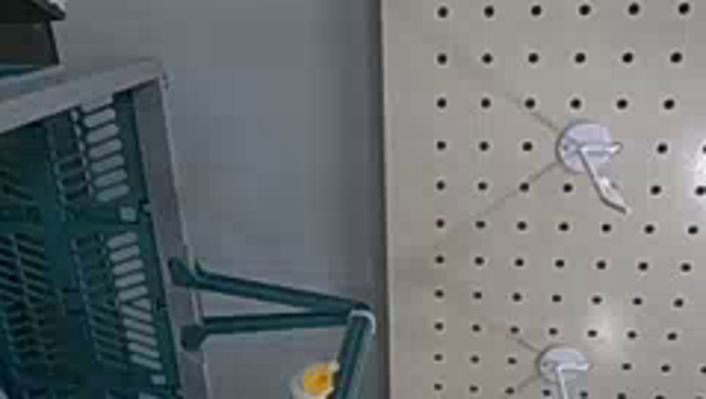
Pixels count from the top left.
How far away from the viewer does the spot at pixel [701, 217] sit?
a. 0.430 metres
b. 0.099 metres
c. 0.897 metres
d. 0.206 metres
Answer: a.
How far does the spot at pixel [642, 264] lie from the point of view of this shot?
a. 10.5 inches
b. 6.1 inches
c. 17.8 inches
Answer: c.
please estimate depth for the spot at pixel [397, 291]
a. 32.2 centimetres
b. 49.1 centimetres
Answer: b.
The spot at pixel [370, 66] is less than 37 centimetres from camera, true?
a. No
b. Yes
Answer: a.
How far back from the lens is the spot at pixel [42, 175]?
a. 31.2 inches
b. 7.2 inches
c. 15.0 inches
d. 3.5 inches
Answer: c.
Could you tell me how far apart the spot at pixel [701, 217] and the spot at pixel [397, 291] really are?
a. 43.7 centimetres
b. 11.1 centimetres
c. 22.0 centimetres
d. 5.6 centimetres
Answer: c.
